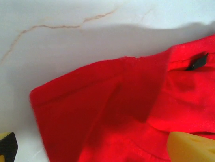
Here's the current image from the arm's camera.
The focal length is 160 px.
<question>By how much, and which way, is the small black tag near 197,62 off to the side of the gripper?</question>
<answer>right by 9.2 centimeters</answer>
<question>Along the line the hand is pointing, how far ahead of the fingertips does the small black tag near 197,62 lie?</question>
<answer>6.0 centimeters</answer>
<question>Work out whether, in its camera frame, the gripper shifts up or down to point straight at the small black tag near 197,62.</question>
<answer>up</answer>
